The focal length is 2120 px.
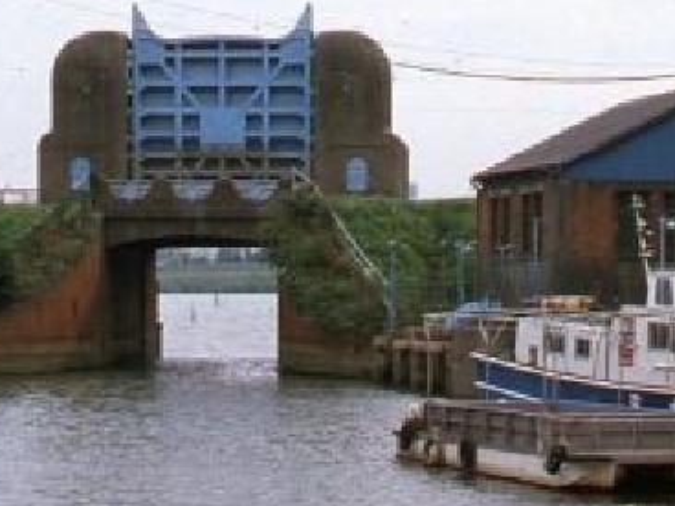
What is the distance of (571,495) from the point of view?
1421 inches

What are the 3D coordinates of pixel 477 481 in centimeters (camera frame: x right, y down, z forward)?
(259, 421, 3895)

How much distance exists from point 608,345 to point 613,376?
69 centimetres

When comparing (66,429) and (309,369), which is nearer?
(66,429)

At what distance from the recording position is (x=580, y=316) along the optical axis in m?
43.5

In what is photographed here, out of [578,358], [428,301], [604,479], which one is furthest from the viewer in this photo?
[428,301]

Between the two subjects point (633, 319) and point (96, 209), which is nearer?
point (633, 319)

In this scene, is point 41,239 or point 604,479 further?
point 41,239

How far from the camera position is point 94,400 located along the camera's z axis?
59.8 meters

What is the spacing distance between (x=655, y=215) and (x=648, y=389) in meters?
22.2

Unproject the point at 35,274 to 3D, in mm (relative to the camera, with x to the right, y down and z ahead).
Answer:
(-10579, 743, 74569)

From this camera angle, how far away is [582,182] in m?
60.6

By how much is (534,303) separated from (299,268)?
18.7 metres

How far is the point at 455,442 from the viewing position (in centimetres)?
4043

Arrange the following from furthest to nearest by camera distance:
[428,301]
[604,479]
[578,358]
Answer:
[428,301], [578,358], [604,479]

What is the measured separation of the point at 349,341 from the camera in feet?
239

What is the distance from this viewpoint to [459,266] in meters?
69.4

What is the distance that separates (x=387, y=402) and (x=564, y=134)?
44.6ft

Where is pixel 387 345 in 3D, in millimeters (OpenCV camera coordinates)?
(1635, 3003, 68568)

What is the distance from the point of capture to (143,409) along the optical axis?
56.0 m

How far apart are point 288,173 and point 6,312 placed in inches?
486

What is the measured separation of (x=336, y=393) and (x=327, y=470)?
23.5 m

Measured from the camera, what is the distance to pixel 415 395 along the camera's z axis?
62.9 meters
